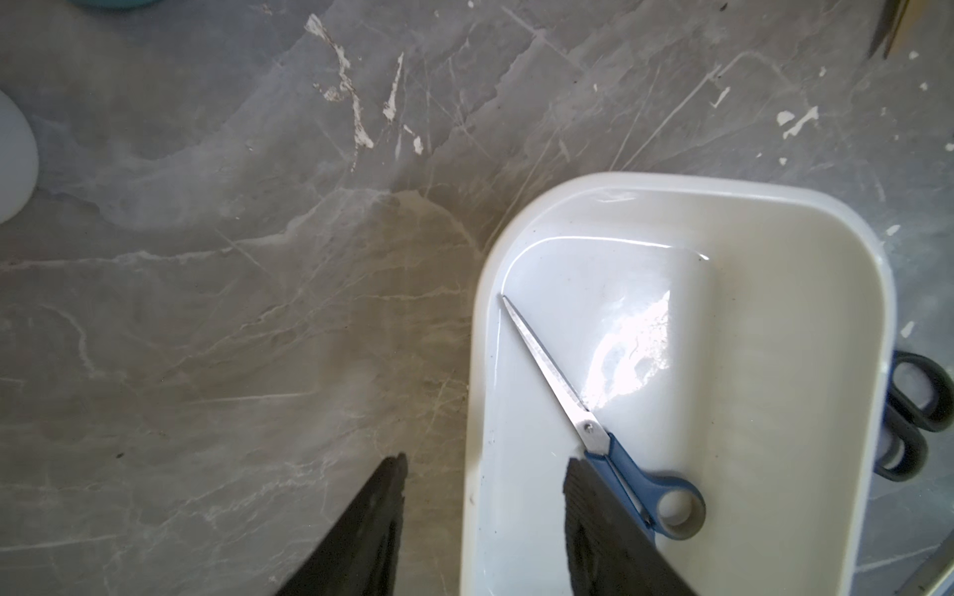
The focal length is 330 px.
How far is the blue scissors at x=607, y=456 from my fingertips? Give it in cm. No need to be exact. Tell me briefly.
13 cm from the fingertips.

